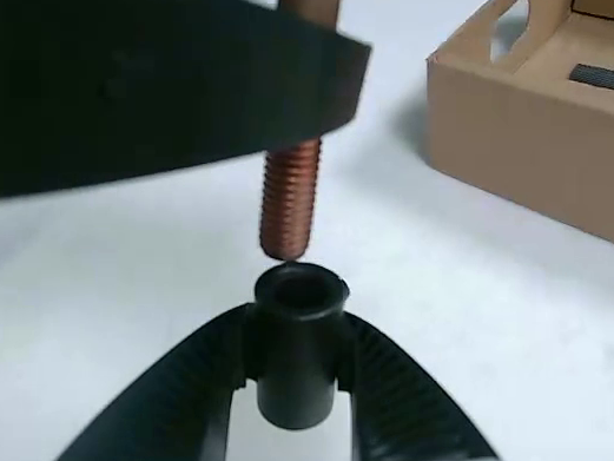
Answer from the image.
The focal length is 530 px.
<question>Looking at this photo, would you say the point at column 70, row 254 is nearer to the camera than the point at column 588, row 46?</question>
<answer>yes</answer>
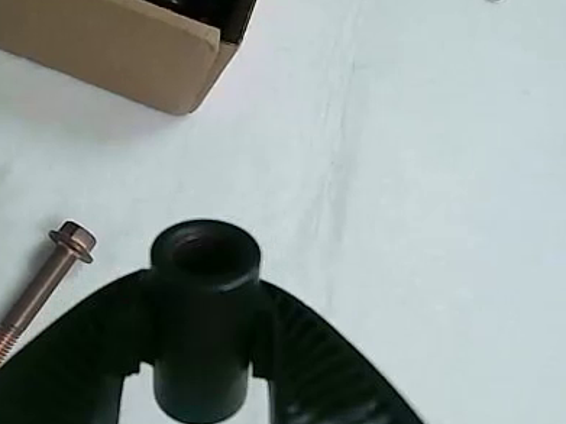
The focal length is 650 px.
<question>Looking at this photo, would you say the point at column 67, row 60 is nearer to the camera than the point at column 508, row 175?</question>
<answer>yes</answer>
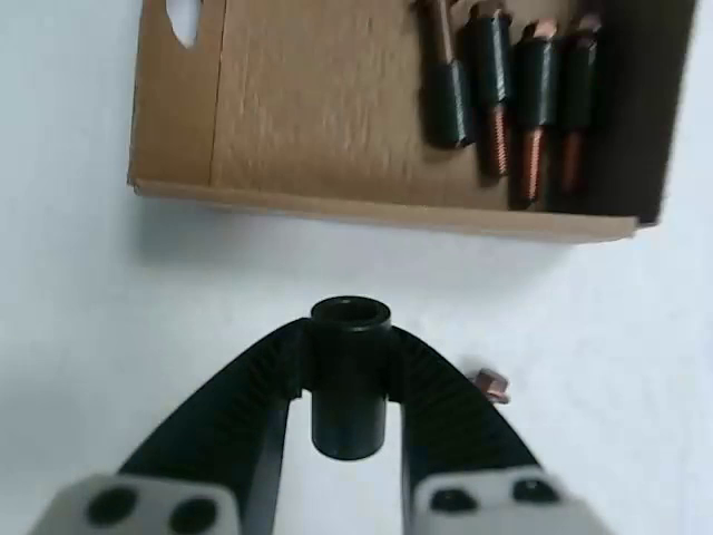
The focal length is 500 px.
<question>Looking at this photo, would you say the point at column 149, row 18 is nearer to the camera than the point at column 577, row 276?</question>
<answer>yes</answer>
